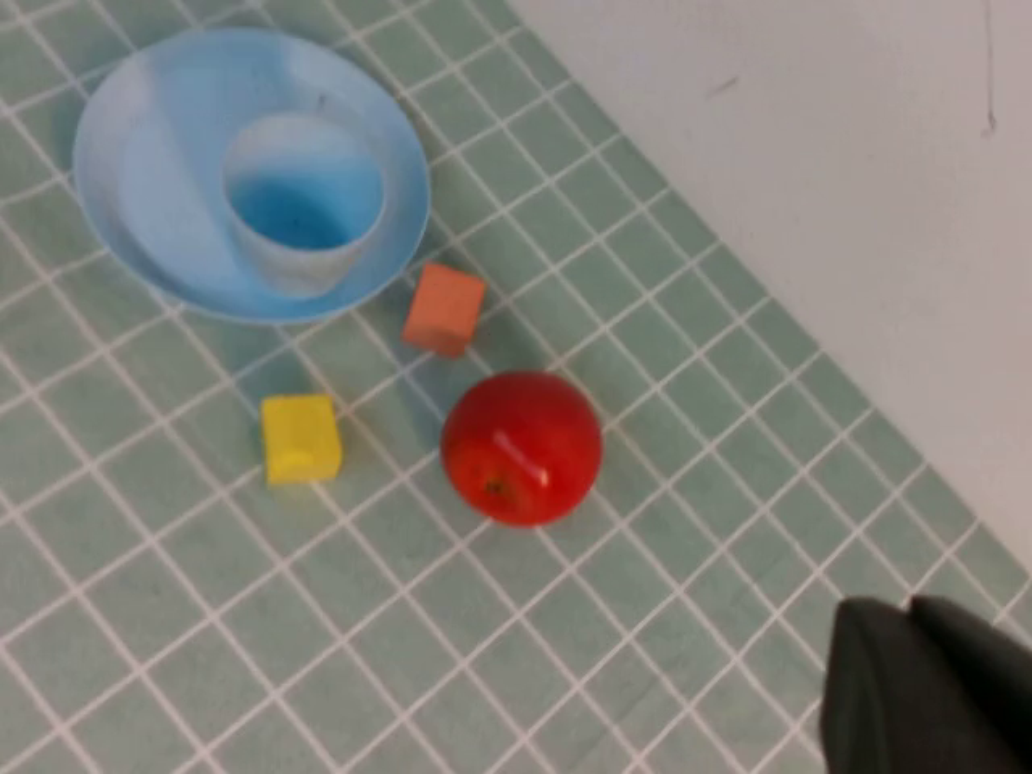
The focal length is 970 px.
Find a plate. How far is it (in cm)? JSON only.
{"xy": [137, 144], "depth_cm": 54.7}
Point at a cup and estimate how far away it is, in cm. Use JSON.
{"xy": [303, 200], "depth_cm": 56.3}
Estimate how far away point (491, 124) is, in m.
0.628
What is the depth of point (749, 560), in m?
0.572
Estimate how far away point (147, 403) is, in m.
0.500
